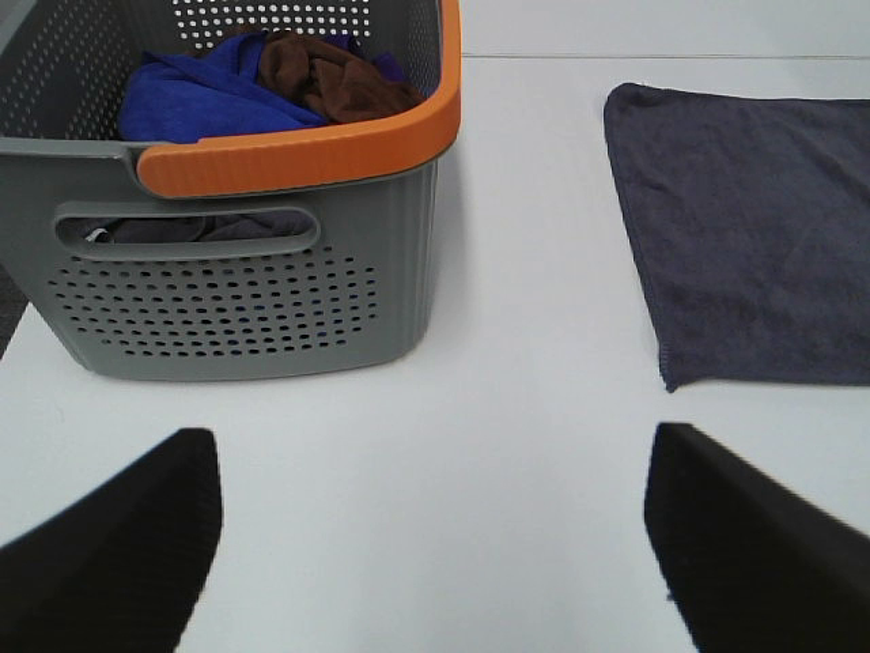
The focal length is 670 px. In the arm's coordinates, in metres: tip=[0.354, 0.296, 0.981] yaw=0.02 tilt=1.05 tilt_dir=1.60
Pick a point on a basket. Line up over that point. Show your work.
Basket: at (244, 272)
Where the gripper would land: below the image
Error right in the image ≈ -0.096 m
Error up in the image ≈ 0.176 m
Image right, in the arm's axes = (cos(yaw), sin(yaw)) = (cos(0.02), sin(0.02)) = (1.000, 0.020)
Image up, in the arm's axes = (-sin(yaw), cos(yaw)) = (-0.020, 1.000)
Move = error right * image right + error up * image up = -0.096 * (1.000, 0.020) + 0.176 * (-0.020, 1.000) = (-0.100, 0.174) m
Goal = tip + move = (0.354, 0.296) + (-0.100, 0.174) = (0.254, 0.470) m
Length of the move = sqrt((-0.100)^2 + 0.174^2) = 0.201 m
Lined up before moving (within 0.02 m)? 0.201 >= 0.02, so no
